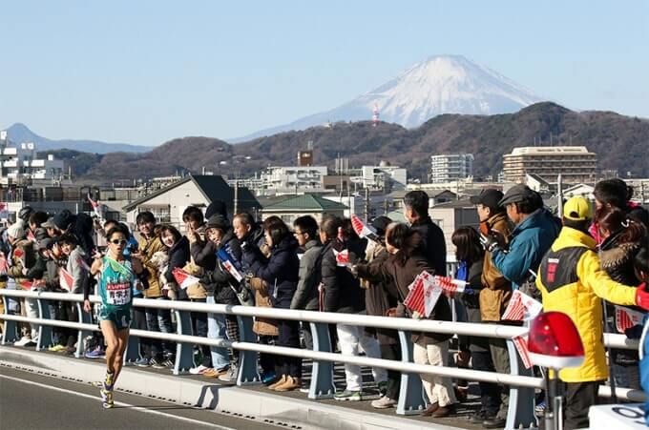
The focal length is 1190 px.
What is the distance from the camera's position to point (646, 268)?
8445 millimetres

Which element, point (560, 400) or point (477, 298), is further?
point (477, 298)

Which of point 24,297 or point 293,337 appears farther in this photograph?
point 24,297

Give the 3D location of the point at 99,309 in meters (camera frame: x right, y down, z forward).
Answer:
(-2.44, 1.03, 12.92)

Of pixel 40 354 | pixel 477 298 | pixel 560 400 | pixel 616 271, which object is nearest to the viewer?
pixel 560 400

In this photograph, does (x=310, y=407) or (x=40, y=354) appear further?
(x=40, y=354)

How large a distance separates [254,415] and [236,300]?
1953mm

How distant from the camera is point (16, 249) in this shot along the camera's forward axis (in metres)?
18.7

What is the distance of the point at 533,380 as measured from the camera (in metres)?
9.08

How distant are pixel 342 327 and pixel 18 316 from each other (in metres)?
8.03

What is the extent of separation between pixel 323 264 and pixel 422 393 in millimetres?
1824

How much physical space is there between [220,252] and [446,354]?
10.9 feet

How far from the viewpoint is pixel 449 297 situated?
10812mm

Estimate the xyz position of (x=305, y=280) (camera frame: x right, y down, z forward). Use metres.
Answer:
(-0.19, 0.67, 12.18)

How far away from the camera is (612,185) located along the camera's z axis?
29.4 feet

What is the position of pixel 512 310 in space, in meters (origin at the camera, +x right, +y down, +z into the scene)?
(1.50, 0.76, 9.52)

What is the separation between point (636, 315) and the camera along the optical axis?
8.55 m

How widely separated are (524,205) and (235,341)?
4.55 meters

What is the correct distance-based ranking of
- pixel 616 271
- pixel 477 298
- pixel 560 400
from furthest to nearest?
pixel 477 298 > pixel 616 271 > pixel 560 400

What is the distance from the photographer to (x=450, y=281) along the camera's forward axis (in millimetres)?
10180

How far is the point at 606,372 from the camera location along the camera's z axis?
8156 millimetres

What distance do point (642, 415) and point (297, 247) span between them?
285 inches

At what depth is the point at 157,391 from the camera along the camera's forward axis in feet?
45.0
